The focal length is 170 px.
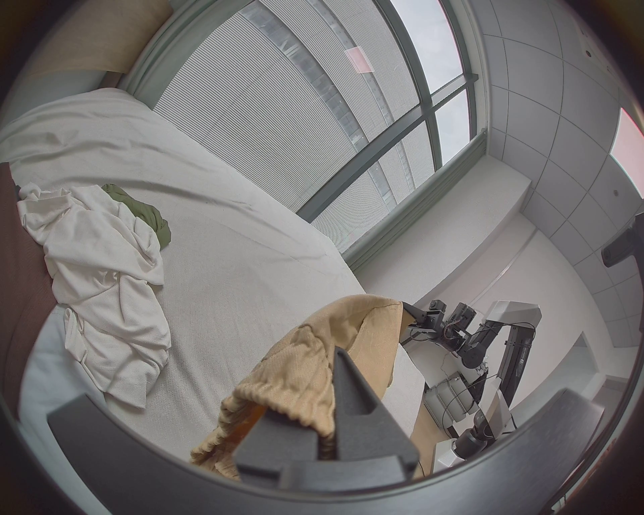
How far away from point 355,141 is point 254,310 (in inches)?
58.78

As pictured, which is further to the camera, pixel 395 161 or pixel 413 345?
pixel 413 345

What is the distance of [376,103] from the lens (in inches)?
42.51

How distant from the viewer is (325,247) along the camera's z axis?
1.276 meters

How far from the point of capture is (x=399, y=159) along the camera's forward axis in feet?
4.837

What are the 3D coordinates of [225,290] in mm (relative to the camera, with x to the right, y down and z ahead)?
(-190, 65, 317)

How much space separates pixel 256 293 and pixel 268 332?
0.322 feet

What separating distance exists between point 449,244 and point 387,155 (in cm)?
127.0

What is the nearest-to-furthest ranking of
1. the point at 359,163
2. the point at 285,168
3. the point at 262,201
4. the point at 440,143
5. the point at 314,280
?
the point at 314,280, the point at 262,201, the point at 285,168, the point at 359,163, the point at 440,143

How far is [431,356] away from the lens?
206.7 cm

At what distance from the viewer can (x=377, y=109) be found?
1.119 metres

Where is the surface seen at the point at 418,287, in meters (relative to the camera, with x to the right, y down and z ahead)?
(1.138, 0.350, 1.854)

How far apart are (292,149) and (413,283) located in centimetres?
185.5

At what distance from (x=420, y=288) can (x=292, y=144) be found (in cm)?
193.5

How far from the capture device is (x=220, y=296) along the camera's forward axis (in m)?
0.298

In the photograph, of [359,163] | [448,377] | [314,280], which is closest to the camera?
[314,280]

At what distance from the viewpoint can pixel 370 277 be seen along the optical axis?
2.173 metres

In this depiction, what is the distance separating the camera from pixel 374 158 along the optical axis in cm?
130.2

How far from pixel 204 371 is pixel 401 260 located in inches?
85.97

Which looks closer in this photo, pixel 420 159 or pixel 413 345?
pixel 420 159

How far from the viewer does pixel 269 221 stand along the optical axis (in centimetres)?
75.6

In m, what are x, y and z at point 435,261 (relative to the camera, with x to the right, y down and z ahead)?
(1.353, 0.038, 1.828)

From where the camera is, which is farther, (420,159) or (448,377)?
(448,377)
